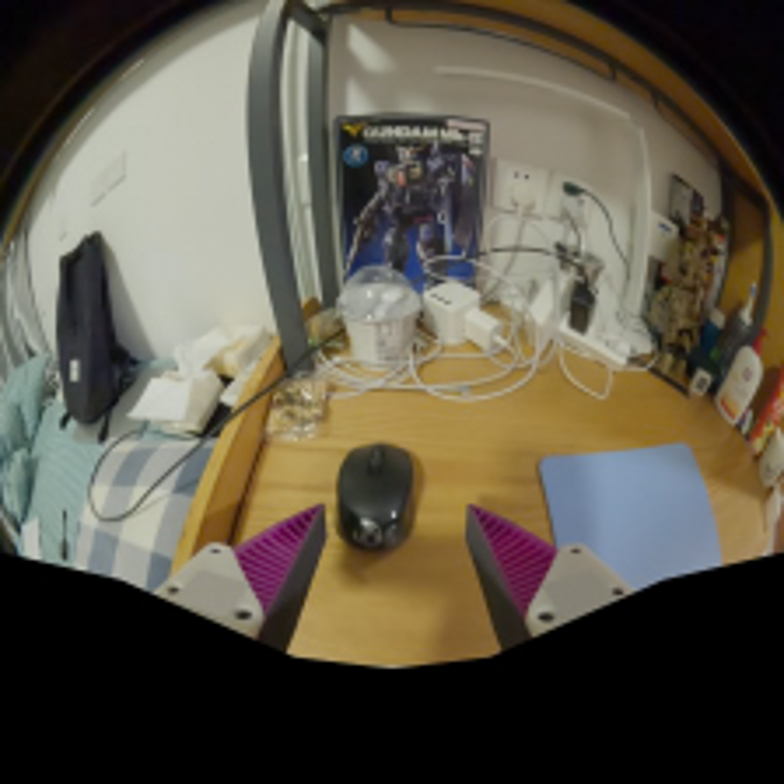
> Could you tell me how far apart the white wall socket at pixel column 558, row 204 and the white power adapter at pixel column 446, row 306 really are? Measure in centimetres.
28
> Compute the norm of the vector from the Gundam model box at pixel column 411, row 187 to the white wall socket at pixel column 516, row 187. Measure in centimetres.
18
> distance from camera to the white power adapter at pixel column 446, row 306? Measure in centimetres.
38
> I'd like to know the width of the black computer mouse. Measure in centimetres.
5
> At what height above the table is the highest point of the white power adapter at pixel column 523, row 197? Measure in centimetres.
22
